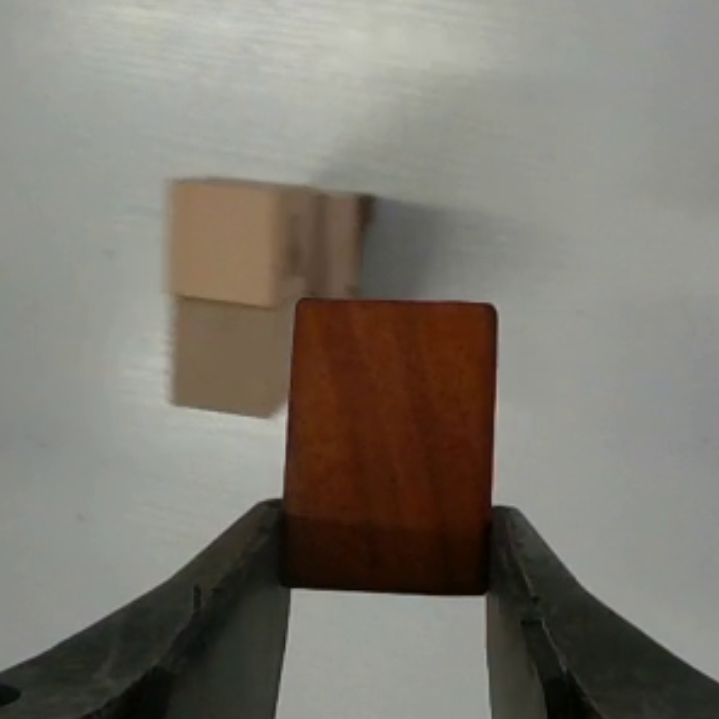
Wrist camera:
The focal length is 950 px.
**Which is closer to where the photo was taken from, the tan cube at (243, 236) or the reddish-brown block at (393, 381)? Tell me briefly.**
The reddish-brown block is closest.

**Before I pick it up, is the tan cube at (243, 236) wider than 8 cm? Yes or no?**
No

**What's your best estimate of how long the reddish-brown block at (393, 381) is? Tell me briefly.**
Maybe 4.2 cm.

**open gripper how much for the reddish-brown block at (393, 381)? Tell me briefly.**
Looks like 3.0 cm.

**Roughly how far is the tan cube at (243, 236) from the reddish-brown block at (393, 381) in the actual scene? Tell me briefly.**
That's roughly 11.8 cm.

